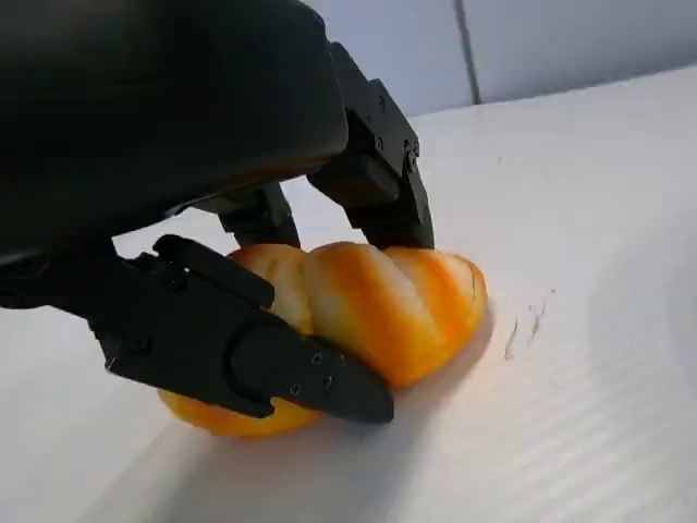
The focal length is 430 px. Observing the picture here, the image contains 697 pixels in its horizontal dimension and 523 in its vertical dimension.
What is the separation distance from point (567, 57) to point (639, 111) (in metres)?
0.131

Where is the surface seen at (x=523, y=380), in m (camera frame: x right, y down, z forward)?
(0.048, 0.033, 0.121)

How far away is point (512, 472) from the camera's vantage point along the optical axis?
3.89 inches

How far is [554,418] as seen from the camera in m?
0.107

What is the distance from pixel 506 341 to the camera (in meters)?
0.138

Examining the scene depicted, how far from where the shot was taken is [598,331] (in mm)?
127

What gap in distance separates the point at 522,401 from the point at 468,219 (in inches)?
4.89

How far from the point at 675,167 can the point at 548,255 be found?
90 mm

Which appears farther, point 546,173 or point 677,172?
point 546,173

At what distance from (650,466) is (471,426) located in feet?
0.130

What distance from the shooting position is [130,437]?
158 millimetres

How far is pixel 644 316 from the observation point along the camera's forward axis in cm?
12.6

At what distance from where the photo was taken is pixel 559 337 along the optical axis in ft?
0.428

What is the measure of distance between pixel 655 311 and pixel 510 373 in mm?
48

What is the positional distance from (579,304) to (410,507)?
0.084m

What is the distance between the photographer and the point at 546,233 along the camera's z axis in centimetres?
18.4

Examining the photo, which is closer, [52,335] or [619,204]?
[619,204]

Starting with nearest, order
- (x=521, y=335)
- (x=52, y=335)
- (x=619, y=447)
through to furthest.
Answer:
(x=619, y=447) → (x=521, y=335) → (x=52, y=335)

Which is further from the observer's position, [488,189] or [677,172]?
[488,189]

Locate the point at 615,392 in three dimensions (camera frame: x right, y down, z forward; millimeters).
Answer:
(66, 33, 108)

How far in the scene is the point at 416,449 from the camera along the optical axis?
114 mm

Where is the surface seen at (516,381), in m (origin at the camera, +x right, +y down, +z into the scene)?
(0.046, 0.034, 0.122)

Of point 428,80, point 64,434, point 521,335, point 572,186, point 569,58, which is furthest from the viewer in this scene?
point 428,80
